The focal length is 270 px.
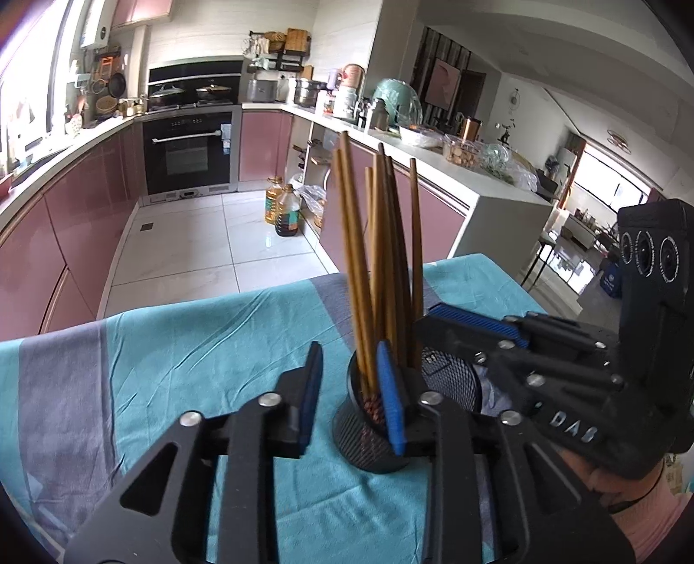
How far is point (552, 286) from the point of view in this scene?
8.011ft

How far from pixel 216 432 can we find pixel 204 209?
82.48 inches

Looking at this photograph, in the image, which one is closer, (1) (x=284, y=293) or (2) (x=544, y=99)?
(1) (x=284, y=293)

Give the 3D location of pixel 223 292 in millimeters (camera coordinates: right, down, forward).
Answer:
(-627, 58, 1234)

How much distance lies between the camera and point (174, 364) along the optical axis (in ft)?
0.669

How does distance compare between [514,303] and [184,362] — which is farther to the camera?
[514,303]

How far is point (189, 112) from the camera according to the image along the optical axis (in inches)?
55.86

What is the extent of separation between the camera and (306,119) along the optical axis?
57.55 inches

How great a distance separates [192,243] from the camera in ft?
4.789

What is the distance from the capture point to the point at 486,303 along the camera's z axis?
1.224 feet

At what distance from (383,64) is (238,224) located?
1442 mm

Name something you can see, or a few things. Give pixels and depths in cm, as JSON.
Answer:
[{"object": "oven", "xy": [191, 152], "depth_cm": 163.8}]

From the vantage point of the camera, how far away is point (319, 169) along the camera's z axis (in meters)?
1.497

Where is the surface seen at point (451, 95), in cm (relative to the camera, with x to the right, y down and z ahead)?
(142.4, -256.7, 284.1)

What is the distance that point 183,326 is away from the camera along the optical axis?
9.12 inches

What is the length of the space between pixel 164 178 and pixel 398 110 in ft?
5.911

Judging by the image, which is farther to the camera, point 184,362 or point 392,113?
point 392,113

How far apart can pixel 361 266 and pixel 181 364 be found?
0.197m
